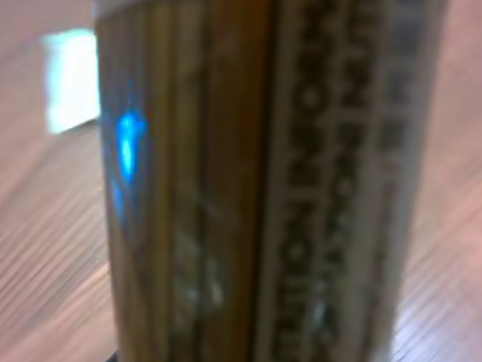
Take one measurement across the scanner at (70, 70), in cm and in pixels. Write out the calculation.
Actual size ≈ 9.5 cm
Opposite edges: (68, 29), (73, 128)
Size in the image = √((73 - 68)² + (128 - 29)²) = 99 px
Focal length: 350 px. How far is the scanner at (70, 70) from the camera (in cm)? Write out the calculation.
Depth = focal length · actual size / size in the image = 350 · 9.5 / 99 = 33.6 cm
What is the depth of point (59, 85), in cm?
33.0
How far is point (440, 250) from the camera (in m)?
0.320
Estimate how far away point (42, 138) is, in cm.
33.0
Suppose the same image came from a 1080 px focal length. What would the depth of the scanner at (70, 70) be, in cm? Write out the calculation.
Depth = focal length · actual size / size in the image = 1080 · 9.5 / 99 = 103.6 cm
